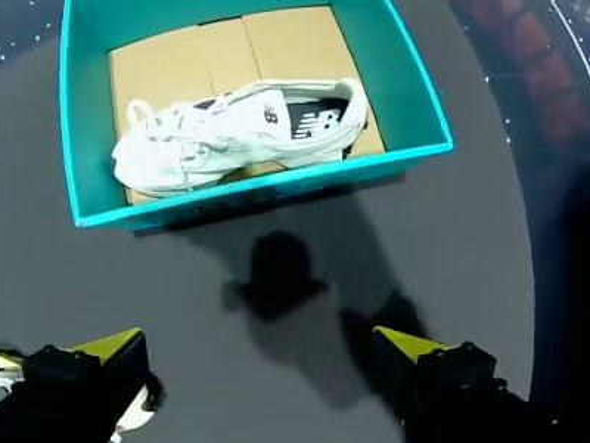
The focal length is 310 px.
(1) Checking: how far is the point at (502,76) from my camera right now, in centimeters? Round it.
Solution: Roughly 48 cm from the viewpoint.
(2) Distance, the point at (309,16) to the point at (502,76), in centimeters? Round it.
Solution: Roughly 40 cm.
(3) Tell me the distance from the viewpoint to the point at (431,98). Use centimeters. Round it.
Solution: I'd say 28 cm.
